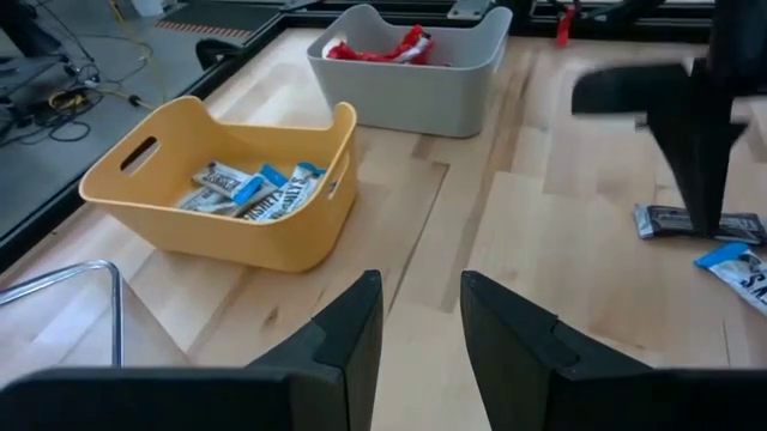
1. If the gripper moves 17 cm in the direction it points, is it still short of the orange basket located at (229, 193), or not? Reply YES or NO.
YES
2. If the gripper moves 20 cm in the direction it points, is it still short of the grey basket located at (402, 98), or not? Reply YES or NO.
YES
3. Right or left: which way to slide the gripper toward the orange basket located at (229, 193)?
The orange basket located at (229, 193)? left.
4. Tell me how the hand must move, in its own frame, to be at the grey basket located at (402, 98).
Using the gripper's own axes, the move from the fingertips to the grey basket located at (402, 98) is 0.4 cm right, 3.6 cm up and 30.8 cm forward.
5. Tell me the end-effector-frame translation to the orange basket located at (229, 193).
Move the gripper 15.7 cm left, 4.5 cm down and 24.8 cm forward.
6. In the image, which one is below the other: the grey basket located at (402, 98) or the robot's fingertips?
The robot's fingertips appear below the grey basket located at (402, 98) in the image.
